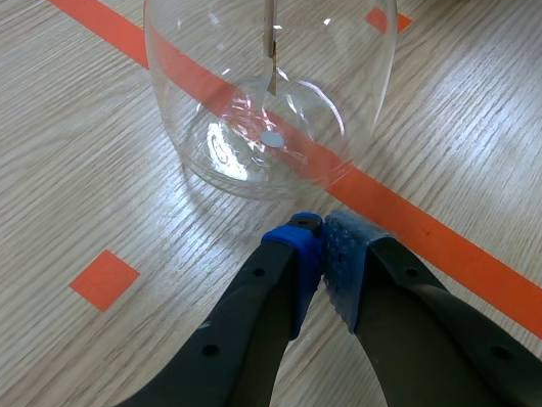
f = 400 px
Is the spot at <210, 215> at a shallower depth than the spot at <77, 112>? -> Yes.
Is the spot at <199, 131> at a shallower depth than the spot at <313, 398>? -> No.
Is the spot at <315, 329> at a shallower depth than the spot at <270, 182>? -> Yes.
Find the depth of the spot at <346, 376>. -> 145 mm.
Checking: how far is the spot at <77, 112> from the spot at <210, 215>? -> 93 mm.
Find the distance between the spot at <315, 329> and the spot at <199, 131>. -> 109 mm.
